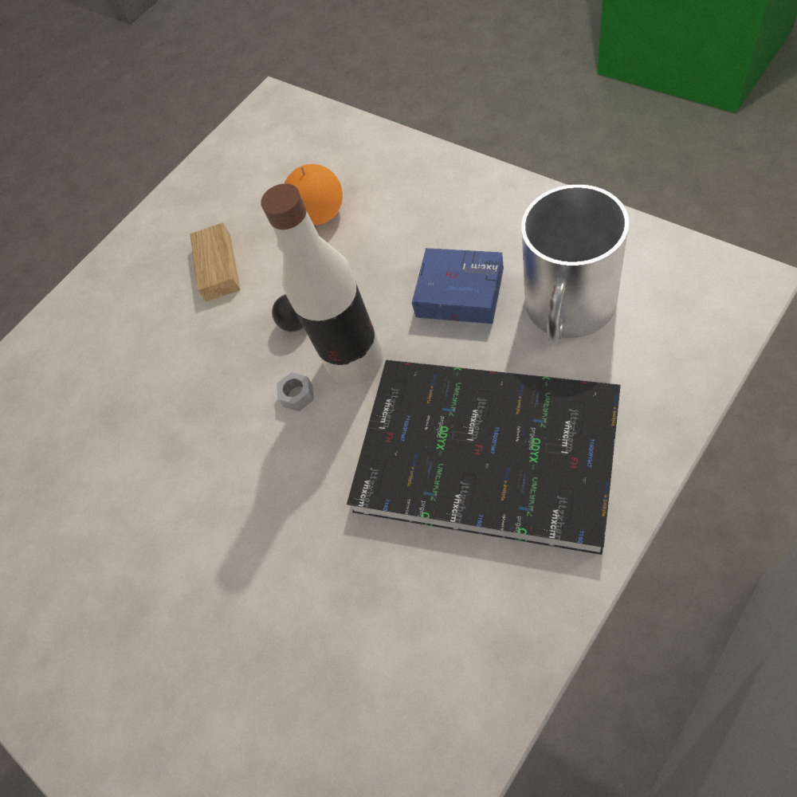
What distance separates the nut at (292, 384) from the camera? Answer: 71.0 cm
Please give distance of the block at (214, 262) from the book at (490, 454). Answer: 39.1 cm
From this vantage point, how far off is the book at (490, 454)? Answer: 61.8 cm
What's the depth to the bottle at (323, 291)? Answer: 57.8 cm
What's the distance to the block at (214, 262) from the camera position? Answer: 78.9 cm
